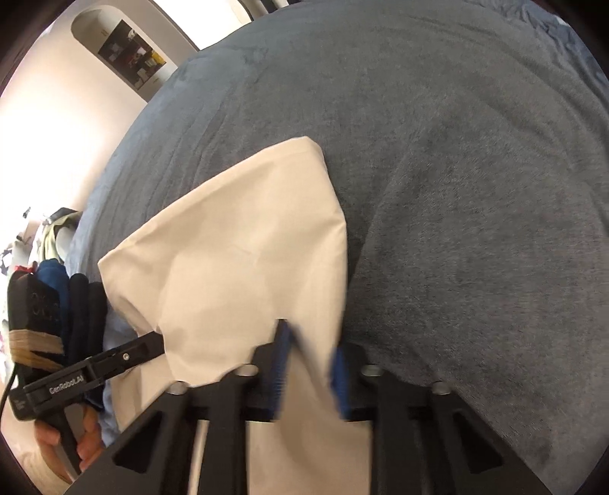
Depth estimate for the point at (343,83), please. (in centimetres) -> about 15.8 centimetres
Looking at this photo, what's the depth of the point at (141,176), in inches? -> about 10.5 inches
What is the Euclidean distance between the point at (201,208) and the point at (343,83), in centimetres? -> about 15.4 centimetres
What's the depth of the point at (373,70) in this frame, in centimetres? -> about 15.2 centimetres
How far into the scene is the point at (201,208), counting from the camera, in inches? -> about 5.4 inches
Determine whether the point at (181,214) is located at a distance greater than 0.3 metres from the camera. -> nope
